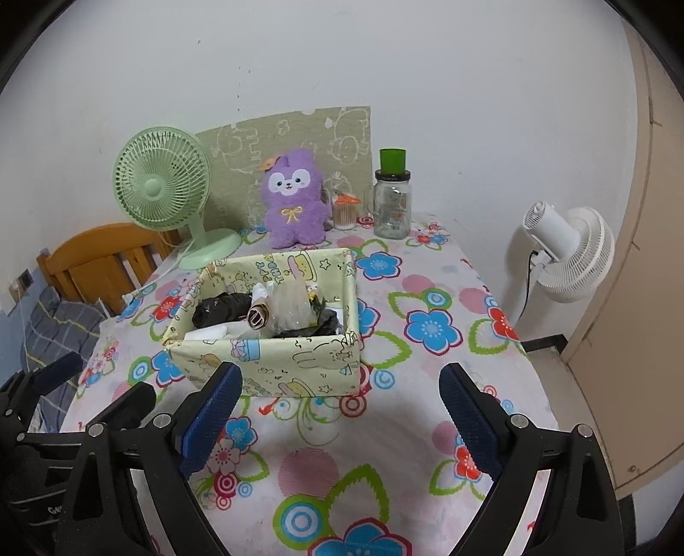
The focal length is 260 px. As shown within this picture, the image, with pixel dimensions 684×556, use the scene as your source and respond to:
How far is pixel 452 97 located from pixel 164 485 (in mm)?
733

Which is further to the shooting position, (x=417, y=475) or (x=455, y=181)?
(x=455, y=181)

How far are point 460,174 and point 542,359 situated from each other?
3.547ft

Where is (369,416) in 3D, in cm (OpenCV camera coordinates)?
(3.0, 12.8, 25.2)

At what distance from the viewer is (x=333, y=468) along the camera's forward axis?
21.0 cm

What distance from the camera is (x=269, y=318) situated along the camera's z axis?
0.243 m

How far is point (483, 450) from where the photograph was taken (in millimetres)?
68

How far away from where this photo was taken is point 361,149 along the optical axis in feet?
1.815

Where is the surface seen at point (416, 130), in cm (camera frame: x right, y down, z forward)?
(18.0, -38.4, 52.0)

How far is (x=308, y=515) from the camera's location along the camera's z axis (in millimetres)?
172

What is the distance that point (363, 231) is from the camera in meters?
0.583

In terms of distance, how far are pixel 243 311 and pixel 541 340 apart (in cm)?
136.7

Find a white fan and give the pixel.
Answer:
(568, 252)

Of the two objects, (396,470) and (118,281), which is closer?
(396,470)

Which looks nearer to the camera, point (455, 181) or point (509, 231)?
point (455, 181)

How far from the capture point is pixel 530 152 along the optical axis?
1.700ft

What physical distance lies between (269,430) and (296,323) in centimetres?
11.9

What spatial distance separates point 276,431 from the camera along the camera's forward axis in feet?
0.798
